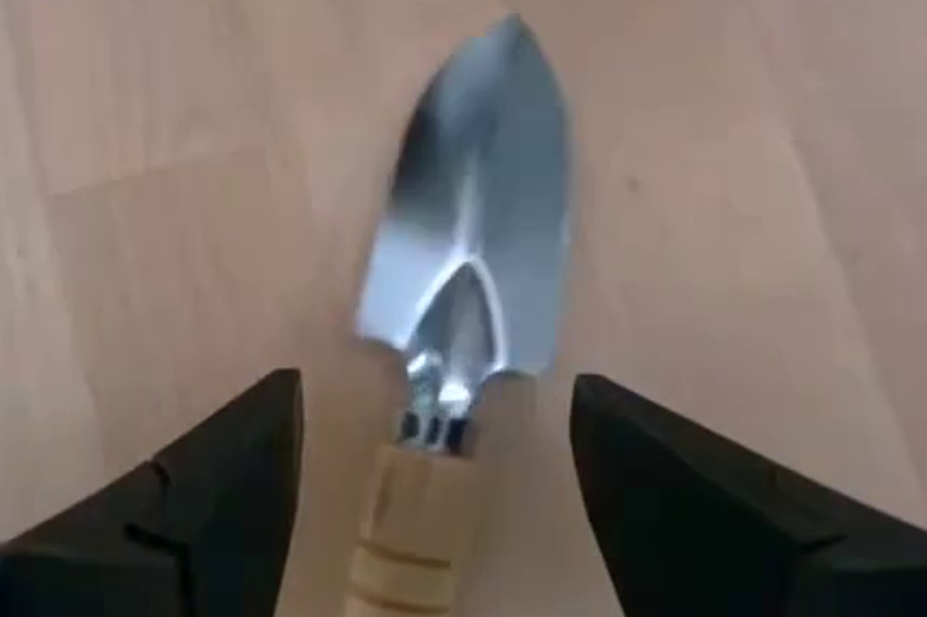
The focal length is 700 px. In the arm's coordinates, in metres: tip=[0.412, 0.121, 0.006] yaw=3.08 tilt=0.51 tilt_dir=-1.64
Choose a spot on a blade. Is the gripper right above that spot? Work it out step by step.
Blade: pixel (460, 308)
Where the gripper would land: (437, 403)
Gap right in the picture ≈ 0.004 m
Gap up in the picture ≈ 0.016 m
Picture right, in the arm's axes = (cos(yaw), sin(yaw)) = (cos(3.08), sin(3.08)) = (-0.998, 0.062)
Picture up, in the arm's axes = (-sin(yaw), cos(yaw)) = (-0.062, -0.998)
Move = gap right × picture right + gap up × picture up = 0.004 × (-0.998, 0.062) + 0.016 × (-0.062, -0.998) = (-0.005, -0.016) m
Goal = tip + move = (0.412, 0.121) + (-0.005, -0.016) = (0.407, 0.105) m
Distance to move = √((-0.005)² + (-0.016)²) = 0.017 m
Lined up (within 0.02 m)? 0.017 < 0.02, so yes
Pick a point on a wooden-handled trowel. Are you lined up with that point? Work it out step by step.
Wooden-handled trowel: pixel (471, 252)
Where the gripper would land: (437, 403)
Gap right in the picture ≈ 0.005 m
Gap up in the picture ≈ 0.025 m
Picture right, in the arm's axes = (cos(yaw), sin(yaw)) = (cos(3.08), sin(3.08)) = (-0.998, 0.062)
Picture up, in the arm's axes = (-sin(yaw), cos(yaw)) = (-0.062, -0.998)
Move = gap right × picture right + gap up × picture up = 0.005 × (-0.998, 0.062) + 0.025 × (-0.062, -0.998) = (-0.007, -0.025) m
Goal = tip + move = (0.412, 0.121) + (-0.007, -0.025) = (0.405, 0.096) m
Distance to move = √((-0.007)² + (-0.025)²) = 0.026 m
Lined up (within 0.02 m)? 0.026 ≥ 0.02, so no
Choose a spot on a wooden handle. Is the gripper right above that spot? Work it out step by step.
Wooden handle: pixel (421, 492)
Where the gripper would land: (437, 403)
Gap right in the picture ≈ -0.003 m
Gap up in the picture ≈ -0.015 m
Picture right, in the arm's axes = (cos(yaw), sin(yaw)) = (cos(3.08), sin(3.08)) = (-0.998, 0.062)
Picture up, in the arm's axes = (-sin(yaw), cos(yaw)) = (-0.062, -0.998)
Move = gap right × picture right + gap up × picture up = -0.003 × (-0.998, 0.062) + (-0.015) × (-0.062, -0.998) = (0.004, 0.015) m
Goal = tip + move = (0.412, 0.121) + (0.004, 0.015) = (0.416, 0.136) m
Distance to move = √(0.004² + 0.015²) = 0.016 m
Lined up (within 0.02 m)? 0.016 < 0.02, so yes
